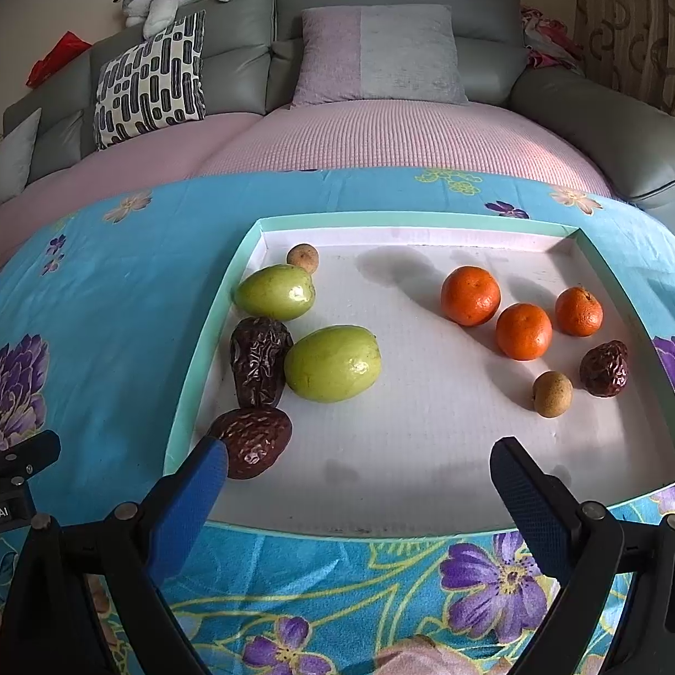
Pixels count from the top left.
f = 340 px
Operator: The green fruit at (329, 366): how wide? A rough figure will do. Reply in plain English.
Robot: In reality, the green fruit at (329, 366) is 5 centimetres wide.
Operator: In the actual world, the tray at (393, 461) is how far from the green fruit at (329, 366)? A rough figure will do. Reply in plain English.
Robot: From the tray at (393, 461) to the green fruit at (329, 366) it is 6 centimetres.
